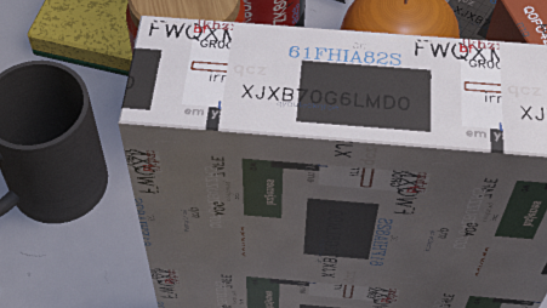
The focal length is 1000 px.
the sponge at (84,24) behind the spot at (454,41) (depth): 13.1 inches.
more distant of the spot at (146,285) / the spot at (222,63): The spot at (146,285).
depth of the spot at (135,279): 25.3 inches.
